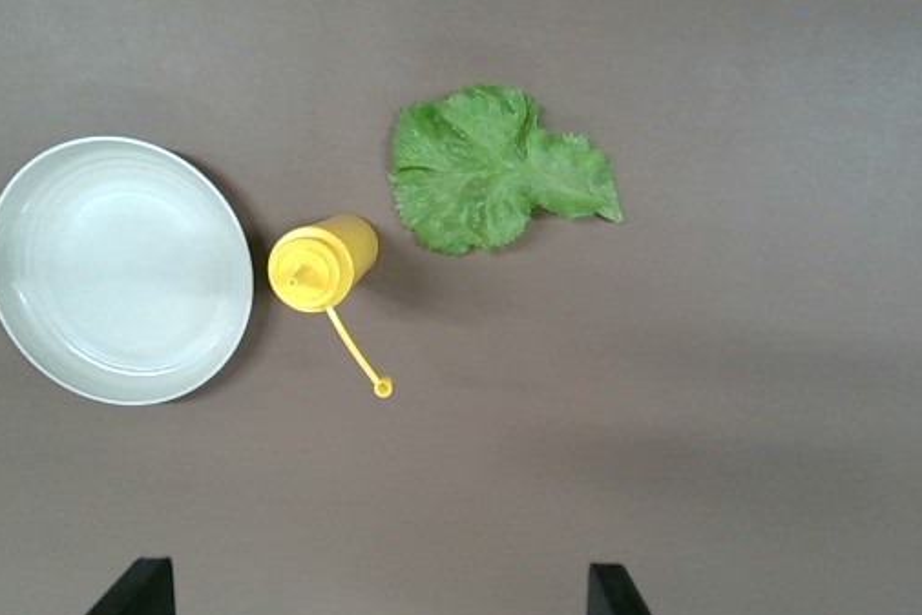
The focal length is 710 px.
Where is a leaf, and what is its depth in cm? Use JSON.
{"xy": [475, 163], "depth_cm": 49.7}
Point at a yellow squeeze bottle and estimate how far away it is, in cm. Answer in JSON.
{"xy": [322, 260], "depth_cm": 37.8}
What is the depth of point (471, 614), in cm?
59.3
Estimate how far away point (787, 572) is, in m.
0.572
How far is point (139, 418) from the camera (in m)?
0.564
